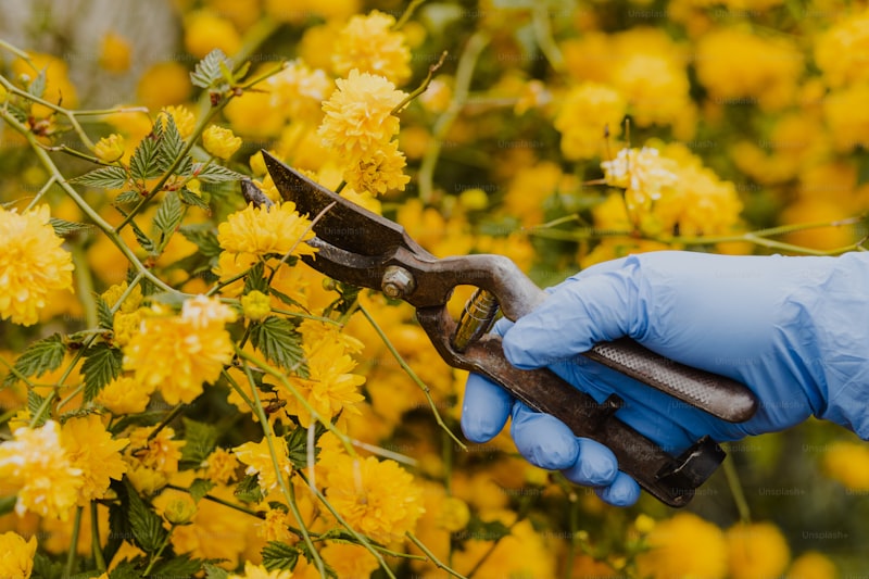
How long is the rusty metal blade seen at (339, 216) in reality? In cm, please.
About 7.7 centimeters.
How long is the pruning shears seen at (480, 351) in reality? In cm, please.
About 21.8 centimeters.
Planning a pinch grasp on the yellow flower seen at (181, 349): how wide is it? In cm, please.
I'd estimate 3.8 centimeters.
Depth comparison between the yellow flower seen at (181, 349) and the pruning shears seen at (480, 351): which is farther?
It would be the pruning shears.
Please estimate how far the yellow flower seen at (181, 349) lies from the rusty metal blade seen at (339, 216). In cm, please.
Just about 10.2 centimeters.
